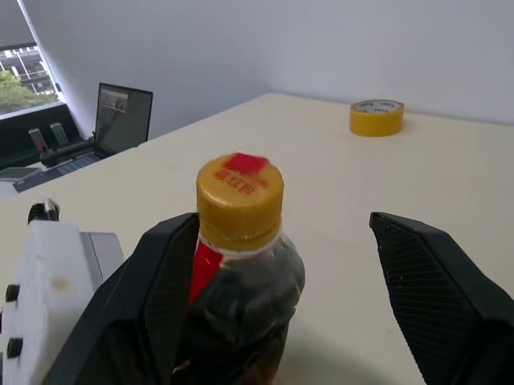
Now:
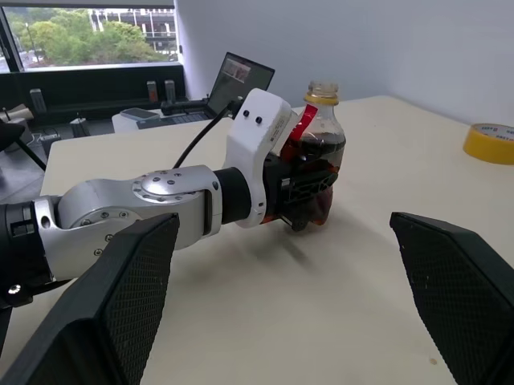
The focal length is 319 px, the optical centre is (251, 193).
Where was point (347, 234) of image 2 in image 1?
hidden
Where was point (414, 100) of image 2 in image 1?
[298, 91]
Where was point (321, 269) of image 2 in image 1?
hidden
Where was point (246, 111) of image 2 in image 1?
moved
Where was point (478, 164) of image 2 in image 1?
[365, 142]
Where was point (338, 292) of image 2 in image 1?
hidden
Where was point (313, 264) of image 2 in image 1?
hidden
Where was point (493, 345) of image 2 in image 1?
on the gripper
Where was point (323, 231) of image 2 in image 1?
hidden
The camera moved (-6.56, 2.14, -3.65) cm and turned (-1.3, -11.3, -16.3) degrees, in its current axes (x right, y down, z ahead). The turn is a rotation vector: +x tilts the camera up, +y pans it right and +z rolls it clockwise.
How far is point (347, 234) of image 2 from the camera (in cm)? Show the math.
In image 1: hidden, so can't triangulate
Depth: about 35.4 cm
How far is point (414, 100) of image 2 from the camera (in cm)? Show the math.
In image 1: (298, 91)
Lens distortion: small
Corrected for the turn = (298, 91) rotated by (1.3, 11.3, 16.3) degrees = (395, 104)
Parallax in x = 395 - 414 = -19 px
Pixels from centre = 395 - 251 = 144 px
Depth = (focal length * move right - pixels from centre * move ahead) / parallax = (319 * (-6.56) - 144 * (-3.65)) / (-19) = (-2092.64 - (-525.6)) / (-19) = -1567.04 / (-19) = 82.5 cm
